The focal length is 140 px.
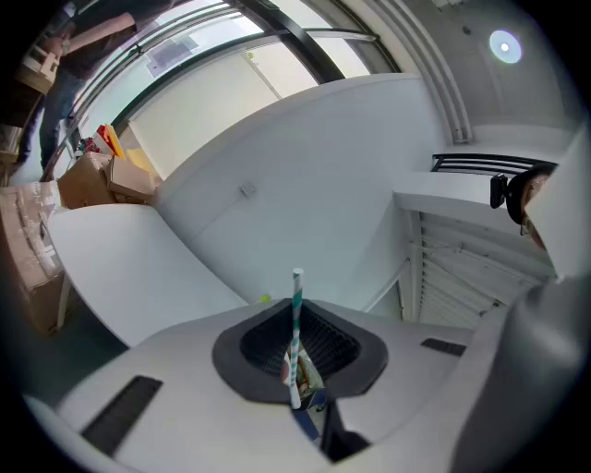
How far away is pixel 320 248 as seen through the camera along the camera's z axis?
1112 mm

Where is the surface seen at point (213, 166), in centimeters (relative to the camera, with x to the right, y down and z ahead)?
(-47.5, -39.6, 69.3)

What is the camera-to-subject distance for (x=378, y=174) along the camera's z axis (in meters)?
1.126

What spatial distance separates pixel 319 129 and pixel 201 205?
0.933 meters

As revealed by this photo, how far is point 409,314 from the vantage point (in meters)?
2.959

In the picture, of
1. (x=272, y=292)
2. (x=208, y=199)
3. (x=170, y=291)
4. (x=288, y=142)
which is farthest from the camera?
(x=272, y=292)

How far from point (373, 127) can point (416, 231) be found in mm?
1341

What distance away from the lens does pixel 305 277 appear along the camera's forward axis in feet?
3.747

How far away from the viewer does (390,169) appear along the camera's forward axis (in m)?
1.167

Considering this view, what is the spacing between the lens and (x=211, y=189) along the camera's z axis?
2.385 ft

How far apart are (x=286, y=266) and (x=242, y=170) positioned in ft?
2.412

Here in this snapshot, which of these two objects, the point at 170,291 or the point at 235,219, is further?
the point at 235,219

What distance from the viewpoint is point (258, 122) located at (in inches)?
27.28

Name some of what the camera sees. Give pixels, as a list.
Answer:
- straw (296,315)

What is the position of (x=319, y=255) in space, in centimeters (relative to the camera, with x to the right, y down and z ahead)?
(20.0, 17.0, 113.0)

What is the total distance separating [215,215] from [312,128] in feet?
2.839

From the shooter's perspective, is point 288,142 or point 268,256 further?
point 268,256

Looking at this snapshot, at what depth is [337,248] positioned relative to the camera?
3.870 feet
